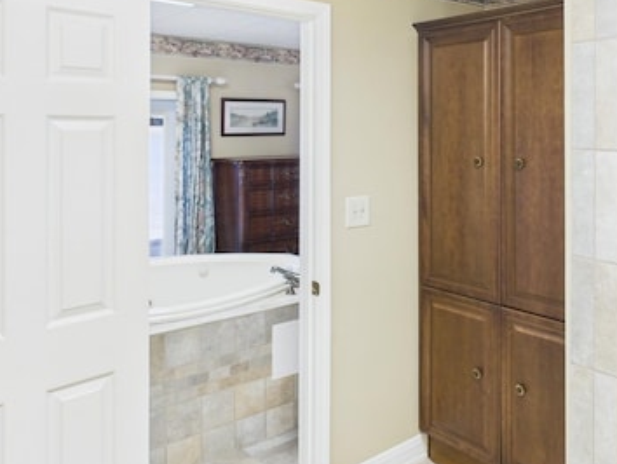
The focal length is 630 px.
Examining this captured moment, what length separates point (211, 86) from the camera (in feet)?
17.0

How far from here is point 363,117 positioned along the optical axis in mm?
2618

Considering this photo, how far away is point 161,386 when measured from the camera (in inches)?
113

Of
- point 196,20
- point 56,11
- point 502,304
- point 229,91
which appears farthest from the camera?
point 229,91

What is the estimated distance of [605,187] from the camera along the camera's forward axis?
1.76 meters

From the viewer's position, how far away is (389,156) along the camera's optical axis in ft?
8.99

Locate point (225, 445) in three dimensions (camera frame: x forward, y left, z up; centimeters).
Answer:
(307, 37, -97)

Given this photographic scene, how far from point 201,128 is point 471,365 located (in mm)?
3187

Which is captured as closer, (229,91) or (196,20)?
(196,20)

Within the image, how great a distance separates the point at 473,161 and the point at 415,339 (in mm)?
897

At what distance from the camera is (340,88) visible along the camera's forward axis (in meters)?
2.53

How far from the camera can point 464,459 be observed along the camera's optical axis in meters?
2.84

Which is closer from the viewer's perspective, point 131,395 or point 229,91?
point 131,395

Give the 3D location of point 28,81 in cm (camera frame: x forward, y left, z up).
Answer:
(173, 74, 41)

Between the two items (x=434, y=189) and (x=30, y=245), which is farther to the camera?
(x=434, y=189)

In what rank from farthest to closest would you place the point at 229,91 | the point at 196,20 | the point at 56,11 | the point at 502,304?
the point at 229,91, the point at 196,20, the point at 502,304, the point at 56,11

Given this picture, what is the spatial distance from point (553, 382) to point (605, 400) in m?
0.52

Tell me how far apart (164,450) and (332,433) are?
0.74 m

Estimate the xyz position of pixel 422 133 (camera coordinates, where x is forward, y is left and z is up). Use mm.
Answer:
(2800, -525, 452)

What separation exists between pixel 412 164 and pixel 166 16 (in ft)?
7.62

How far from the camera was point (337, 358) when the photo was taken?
2.69m

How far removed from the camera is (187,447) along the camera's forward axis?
2944 millimetres

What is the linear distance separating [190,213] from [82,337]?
3289 millimetres
